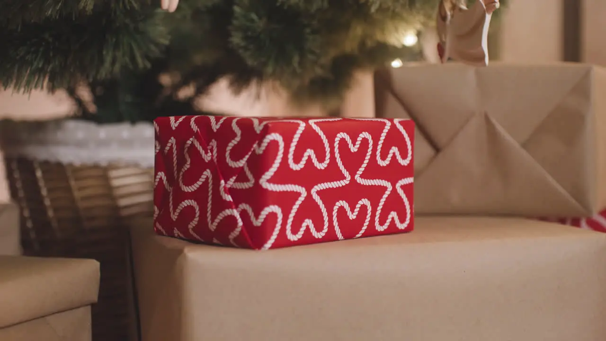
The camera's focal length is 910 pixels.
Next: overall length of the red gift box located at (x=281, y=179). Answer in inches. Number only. 8.7
